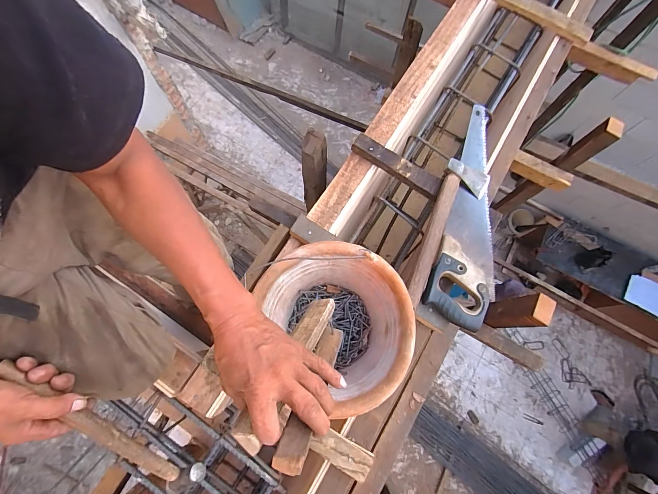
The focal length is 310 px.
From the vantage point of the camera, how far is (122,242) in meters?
0.47

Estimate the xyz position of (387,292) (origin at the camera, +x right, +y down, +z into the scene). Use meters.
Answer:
(0.097, 0.075, 0.516)

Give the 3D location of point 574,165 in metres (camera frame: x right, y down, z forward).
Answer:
(0.893, -0.297, 1.143)

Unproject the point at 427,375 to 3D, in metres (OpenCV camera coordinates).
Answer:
(0.285, 0.370, 0.903)

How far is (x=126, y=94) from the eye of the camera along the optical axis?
259mm

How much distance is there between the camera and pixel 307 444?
1.016 feet

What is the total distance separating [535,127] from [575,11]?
4.242ft

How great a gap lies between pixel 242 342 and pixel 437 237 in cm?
42.6

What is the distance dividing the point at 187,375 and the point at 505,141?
0.82 m

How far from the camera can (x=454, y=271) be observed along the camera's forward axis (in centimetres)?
59.0

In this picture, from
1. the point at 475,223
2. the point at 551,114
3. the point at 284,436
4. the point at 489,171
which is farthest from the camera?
the point at 551,114

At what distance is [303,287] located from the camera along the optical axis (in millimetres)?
593

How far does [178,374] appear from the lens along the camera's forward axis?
1.800ft

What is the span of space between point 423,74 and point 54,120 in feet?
2.49

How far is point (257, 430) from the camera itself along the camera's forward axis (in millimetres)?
301

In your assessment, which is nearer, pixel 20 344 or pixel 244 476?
pixel 20 344

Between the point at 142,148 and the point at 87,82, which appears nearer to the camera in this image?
the point at 87,82

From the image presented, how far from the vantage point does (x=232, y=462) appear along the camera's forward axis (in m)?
0.85

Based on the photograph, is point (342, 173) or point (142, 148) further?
point (342, 173)

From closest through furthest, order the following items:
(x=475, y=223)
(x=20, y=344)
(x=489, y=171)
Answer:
1. (x=20, y=344)
2. (x=475, y=223)
3. (x=489, y=171)

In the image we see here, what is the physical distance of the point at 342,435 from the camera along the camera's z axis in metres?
0.54

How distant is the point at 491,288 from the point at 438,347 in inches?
15.42

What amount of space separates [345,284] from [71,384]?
0.43 metres
